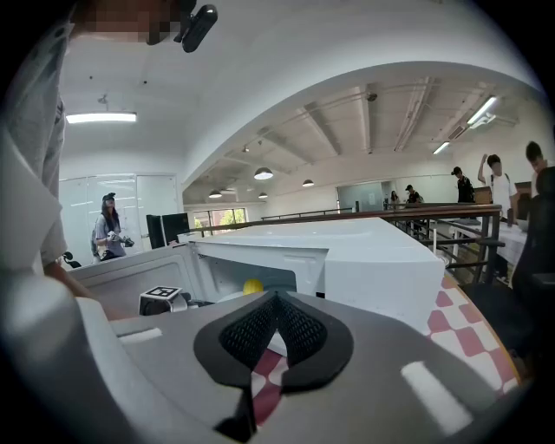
**Question:** How far off is the corn at (252,285) from the point at (346,167) (meters)?
**Answer:** 5.72 m

**Question:** What's the range from the camera to the corn at (252,285) (meters)?
**Answer:** 0.32 m

**Question:** From this vantage point, how far off is the point at (273,149) (meters)?
**Answer:** 4.07 m

**Question:** The point at (262,302) and the point at (235,133): which is further from the camera?
**Answer:** the point at (235,133)

